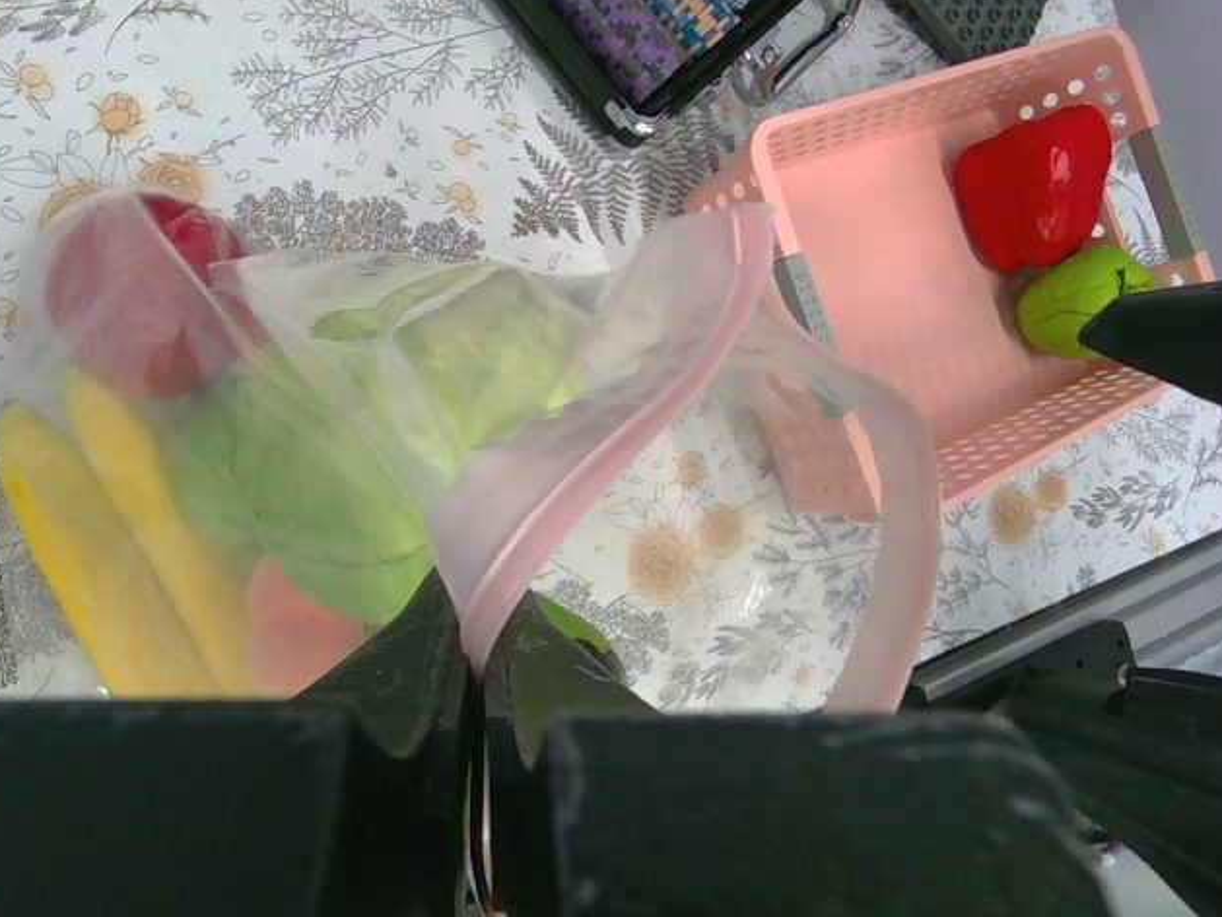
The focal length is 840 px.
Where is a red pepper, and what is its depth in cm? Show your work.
Location: (1032, 173)
Edge pixels: (1019, 125), (1065, 257)
Apparent size = sqrt((1065 - 1019)^2 + (257 - 125)^2) = 140 px
Physical size ≈ 8.6 cm
Distance = focal length * physical size / apparent size = 840 * 8.6 / 140 = 51.6 cm
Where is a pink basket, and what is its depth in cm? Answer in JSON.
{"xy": [894, 294], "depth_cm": 51.7}
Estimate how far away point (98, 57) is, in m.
0.381
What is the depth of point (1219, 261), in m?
0.629
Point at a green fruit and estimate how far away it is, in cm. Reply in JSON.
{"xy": [1100, 274], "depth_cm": 49.1}
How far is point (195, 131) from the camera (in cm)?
39.2
